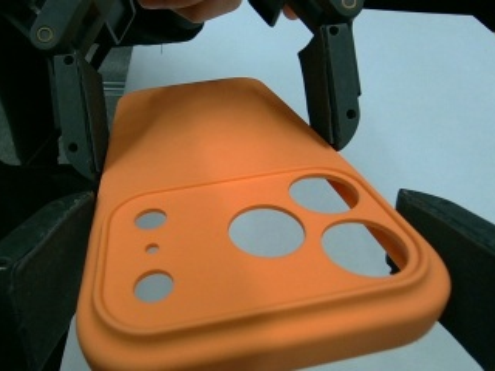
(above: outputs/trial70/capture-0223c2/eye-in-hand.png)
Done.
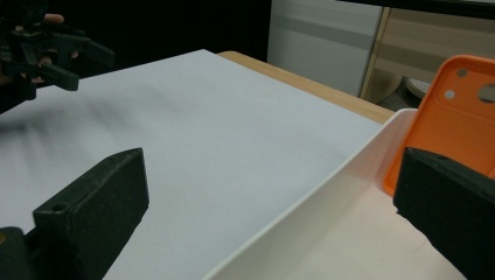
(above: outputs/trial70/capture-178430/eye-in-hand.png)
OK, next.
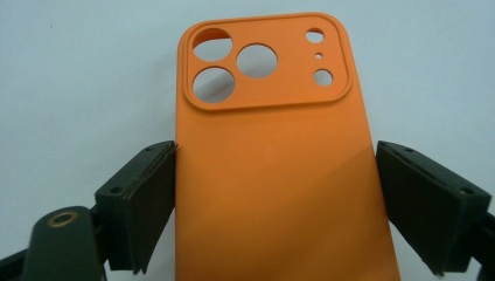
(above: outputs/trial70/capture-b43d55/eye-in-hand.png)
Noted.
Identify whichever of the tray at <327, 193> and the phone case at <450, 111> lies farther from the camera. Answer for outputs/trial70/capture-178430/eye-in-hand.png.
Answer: the phone case
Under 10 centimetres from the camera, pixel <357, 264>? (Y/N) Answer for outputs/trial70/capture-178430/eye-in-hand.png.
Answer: N
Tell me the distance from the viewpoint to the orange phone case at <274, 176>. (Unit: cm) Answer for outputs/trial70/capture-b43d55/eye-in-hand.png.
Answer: around 8.3 centimetres
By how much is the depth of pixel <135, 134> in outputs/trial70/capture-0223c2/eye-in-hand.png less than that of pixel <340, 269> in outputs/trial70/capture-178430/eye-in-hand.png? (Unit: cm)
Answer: 10.6 centimetres
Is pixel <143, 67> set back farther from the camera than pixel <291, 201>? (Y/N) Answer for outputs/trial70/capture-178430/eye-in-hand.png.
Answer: Y
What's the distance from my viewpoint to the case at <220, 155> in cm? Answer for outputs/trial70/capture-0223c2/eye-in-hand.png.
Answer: around 9.8 centimetres
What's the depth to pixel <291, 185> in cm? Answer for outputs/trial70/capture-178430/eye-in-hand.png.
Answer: around 30.1 centimetres
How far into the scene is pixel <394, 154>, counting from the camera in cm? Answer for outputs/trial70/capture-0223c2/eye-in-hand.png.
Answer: around 31.1 centimetres
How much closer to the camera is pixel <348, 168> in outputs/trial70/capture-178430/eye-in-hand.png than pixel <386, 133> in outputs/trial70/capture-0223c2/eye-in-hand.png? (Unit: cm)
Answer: 12.6 centimetres
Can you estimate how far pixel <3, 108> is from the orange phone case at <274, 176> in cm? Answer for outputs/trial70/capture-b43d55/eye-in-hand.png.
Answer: around 16.3 centimetres
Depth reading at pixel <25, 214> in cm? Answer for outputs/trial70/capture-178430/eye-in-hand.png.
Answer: around 26.9 centimetres
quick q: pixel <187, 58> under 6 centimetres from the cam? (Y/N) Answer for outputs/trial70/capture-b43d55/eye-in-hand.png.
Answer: N
